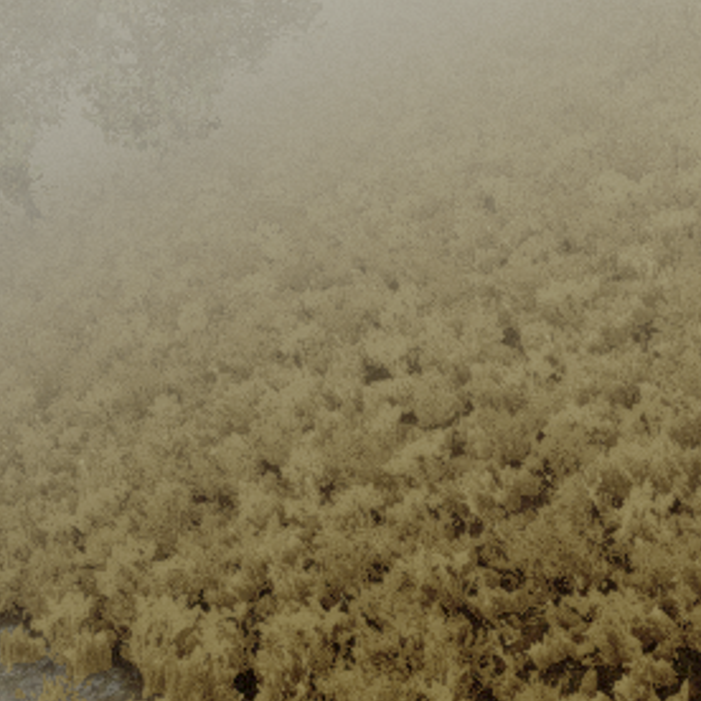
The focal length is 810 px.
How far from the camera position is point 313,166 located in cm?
1869

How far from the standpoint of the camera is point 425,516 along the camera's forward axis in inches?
277

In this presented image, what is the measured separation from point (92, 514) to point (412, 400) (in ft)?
12.5

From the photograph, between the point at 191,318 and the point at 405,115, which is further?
the point at 405,115

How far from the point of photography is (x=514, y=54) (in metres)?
19.3

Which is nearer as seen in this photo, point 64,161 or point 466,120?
point 466,120

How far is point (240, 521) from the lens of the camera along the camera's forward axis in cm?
799

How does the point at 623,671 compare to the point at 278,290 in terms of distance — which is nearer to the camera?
the point at 623,671

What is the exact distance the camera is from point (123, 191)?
25.1 m

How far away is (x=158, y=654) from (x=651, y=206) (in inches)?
298

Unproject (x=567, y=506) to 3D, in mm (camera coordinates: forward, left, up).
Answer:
(6593, -1691, -1217)

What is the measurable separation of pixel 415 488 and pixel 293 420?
2.05 m

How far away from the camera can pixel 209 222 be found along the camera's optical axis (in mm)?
18405

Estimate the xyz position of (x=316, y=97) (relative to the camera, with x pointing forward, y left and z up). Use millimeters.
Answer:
(24340, 1089, 7698)

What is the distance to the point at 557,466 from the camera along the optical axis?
6912 mm

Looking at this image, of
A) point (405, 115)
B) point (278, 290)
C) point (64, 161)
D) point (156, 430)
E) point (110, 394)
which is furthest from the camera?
point (64, 161)

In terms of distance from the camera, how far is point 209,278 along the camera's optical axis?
47.4 feet

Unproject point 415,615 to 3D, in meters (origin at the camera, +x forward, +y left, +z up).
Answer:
(5.83, -0.44, -1.85)

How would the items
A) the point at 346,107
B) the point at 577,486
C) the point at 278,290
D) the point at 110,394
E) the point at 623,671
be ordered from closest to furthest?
the point at 623,671
the point at 577,486
the point at 110,394
the point at 278,290
the point at 346,107

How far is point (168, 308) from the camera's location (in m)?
13.5

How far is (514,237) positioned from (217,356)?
14.5ft

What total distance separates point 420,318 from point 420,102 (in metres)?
10.4

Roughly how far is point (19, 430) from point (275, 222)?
647cm
